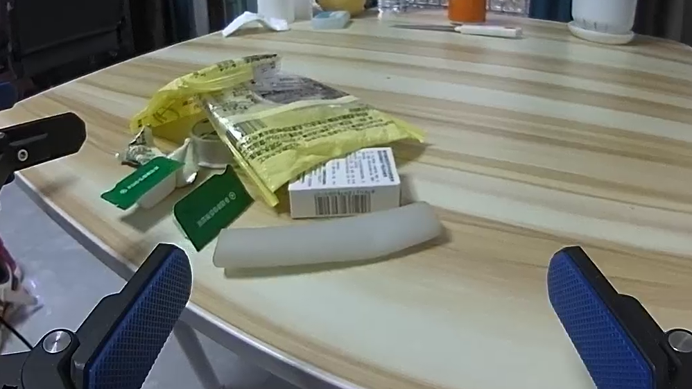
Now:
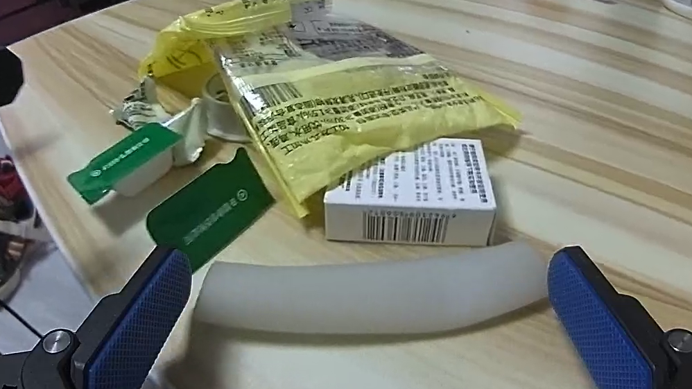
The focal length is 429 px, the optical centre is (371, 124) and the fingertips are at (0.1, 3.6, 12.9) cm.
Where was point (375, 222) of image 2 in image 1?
[323, 201]
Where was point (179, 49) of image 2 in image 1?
[163, 107]
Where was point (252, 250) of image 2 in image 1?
[247, 224]
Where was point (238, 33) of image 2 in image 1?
[218, 89]
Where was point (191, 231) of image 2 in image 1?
[201, 218]
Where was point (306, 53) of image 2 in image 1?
[266, 100]
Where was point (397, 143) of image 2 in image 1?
[333, 153]
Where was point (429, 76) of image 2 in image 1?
[353, 110]
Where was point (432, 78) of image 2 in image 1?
[355, 111]
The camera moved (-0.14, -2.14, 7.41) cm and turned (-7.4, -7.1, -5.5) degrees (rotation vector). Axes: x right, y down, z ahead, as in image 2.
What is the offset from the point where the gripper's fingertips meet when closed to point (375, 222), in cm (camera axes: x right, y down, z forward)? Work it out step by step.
Same point in image 1: (323, 201)
Lens distortion: small
With the camera's turn undone = (323, 201) rotated by (7.4, 7.1, 5.5) degrees = (372, 142)
Parallax in y = 142 − 222 = -80 px
Pixels from centre = 142 − 124 = 18 px
Depth = (focal length × move down − pixels from centre × move ahead) ÷ parallax = (429 × (-2.14) − 18 × 7.41) ÷ (-80) = (-918.06 − 133.38) ÷ (-80) = -1051.44 ÷ (-80) = 13.1 cm
Right of the camera = (x − centre x) × depth ÷ focal length = (375 − 371) × 13.1 ÷ 429 = 0.1 cm
Down from the camera = (y − centre y) × depth ÷ focal length = (222 − 124) × 13.1 ÷ 429 = 3.0 cm
From the fingertips = (right, down, depth) − fingertips = (0.1, 3.0, 13.1) − (0.1, 3.6, 12.9) = (0.0, -0.6, 0.2) cm
Between the fingers? yes
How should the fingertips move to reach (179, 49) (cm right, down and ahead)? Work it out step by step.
Same point in image 1: (163, 107)
Lens distortion: too large to triangulate
Depth ≈ 23.3 cm
Right of the camera ≈ -11.4 cm
Down from the camera ≈ -4.4 cm
From the fingertips = (right, down, depth) − fingertips = (-11.4, -4.4, 23.3) − (0.1, 3.6, 12.9) = (-11.5, -8.0, 10.4) cm
Between the fingers? no
